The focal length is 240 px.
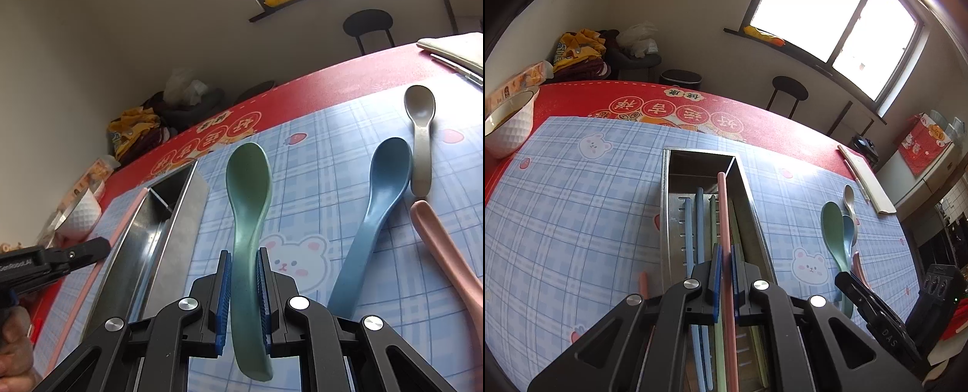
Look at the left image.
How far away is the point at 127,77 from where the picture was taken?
1.200 meters

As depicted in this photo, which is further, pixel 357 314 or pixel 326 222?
pixel 326 222

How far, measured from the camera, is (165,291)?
6.89 inches

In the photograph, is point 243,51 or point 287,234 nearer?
point 287,234

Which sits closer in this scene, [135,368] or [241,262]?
[135,368]

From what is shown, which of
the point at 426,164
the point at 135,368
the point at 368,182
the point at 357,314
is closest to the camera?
the point at 135,368

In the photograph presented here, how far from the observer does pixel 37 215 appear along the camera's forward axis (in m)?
0.661

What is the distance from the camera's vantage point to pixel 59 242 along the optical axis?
0.468 m

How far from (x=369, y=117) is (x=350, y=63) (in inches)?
9.52

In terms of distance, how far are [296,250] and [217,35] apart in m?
1.221

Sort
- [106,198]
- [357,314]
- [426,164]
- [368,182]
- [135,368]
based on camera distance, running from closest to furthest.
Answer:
[135,368], [357,314], [426,164], [368,182], [106,198]

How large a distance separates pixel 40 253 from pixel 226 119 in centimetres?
44.2

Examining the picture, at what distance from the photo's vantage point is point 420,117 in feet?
0.553

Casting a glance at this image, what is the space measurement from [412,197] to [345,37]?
111.6 centimetres

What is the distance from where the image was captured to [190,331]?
6.8 cm

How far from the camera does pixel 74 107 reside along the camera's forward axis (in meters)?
0.879

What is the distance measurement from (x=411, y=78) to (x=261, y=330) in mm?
354

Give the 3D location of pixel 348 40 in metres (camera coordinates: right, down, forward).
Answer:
(0.507, -0.749, 0.877)

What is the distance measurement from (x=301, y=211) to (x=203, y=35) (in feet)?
3.979

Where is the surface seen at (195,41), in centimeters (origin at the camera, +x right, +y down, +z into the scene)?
(-24.3, -82.0, 105.4)

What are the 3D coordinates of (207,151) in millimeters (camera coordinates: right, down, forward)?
(-61, -77, 412)

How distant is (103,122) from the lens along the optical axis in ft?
3.328

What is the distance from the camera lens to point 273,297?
8.2cm
